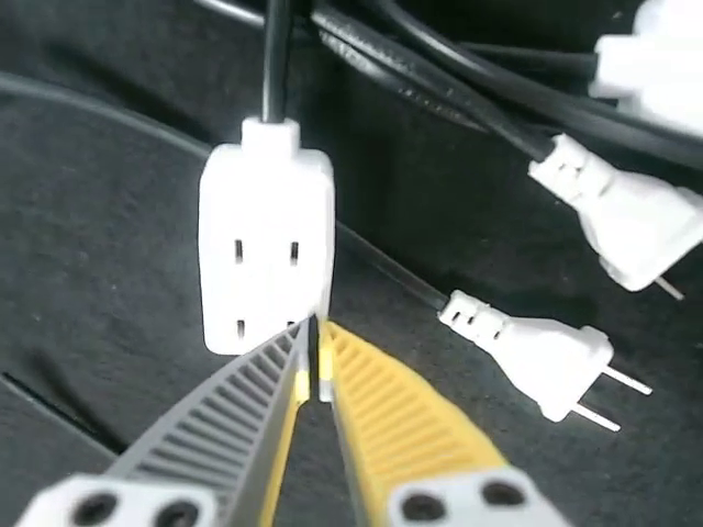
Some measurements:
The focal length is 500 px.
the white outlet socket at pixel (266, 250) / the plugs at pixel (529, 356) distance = 0.068 m.
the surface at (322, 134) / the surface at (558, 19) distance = 0.056 m.
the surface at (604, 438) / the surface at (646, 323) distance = 0.036 m.
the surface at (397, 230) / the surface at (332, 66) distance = 0.042 m.
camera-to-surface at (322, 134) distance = 0.121 m.
